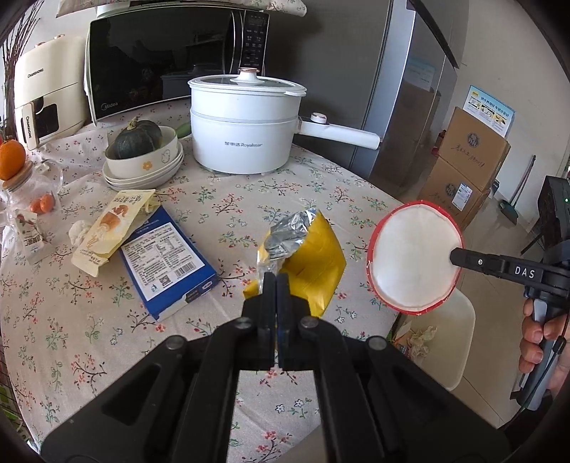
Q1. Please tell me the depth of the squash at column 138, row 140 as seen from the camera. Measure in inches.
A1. 12.0 in

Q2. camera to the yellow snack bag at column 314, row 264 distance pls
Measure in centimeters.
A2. 14.9 cm

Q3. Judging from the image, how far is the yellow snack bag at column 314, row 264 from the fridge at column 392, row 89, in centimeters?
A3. 51.5 cm

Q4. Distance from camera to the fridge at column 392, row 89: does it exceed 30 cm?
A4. Yes

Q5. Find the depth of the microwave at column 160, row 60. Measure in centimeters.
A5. 33.5 cm

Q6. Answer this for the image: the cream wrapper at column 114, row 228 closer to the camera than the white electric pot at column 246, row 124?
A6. Yes

